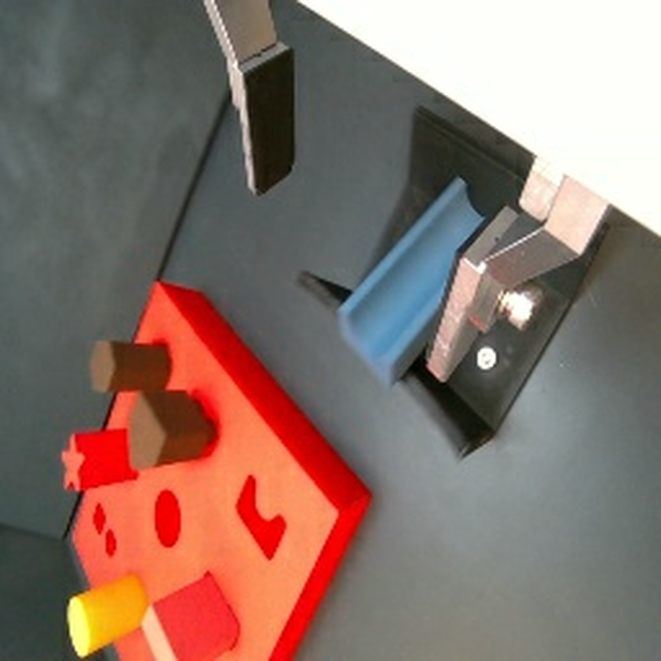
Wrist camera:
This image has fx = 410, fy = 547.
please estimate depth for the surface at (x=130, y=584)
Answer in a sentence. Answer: The z-distance from the camera to the surface at (x=130, y=584) is 34.0 centimetres.
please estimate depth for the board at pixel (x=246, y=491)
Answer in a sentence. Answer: The z-distance from the camera to the board at pixel (x=246, y=491) is 30.2 centimetres.
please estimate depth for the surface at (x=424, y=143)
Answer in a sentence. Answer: The z-distance from the camera to the surface at (x=424, y=143) is 25.5 centimetres.
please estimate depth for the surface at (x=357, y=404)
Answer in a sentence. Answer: The z-distance from the camera to the surface at (x=357, y=404) is 30.1 centimetres.
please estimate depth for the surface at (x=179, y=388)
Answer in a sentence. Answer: The z-distance from the camera to the surface at (x=179, y=388) is 33.4 centimetres.
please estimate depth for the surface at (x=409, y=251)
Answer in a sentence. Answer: The z-distance from the camera to the surface at (x=409, y=251) is 22.9 centimetres.
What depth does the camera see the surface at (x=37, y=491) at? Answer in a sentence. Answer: The surface at (x=37, y=491) lies at roughly 47.9 centimetres from the camera.
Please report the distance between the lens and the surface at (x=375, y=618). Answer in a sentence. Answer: The z-distance from the camera to the surface at (x=375, y=618) is 28.3 centimetres.
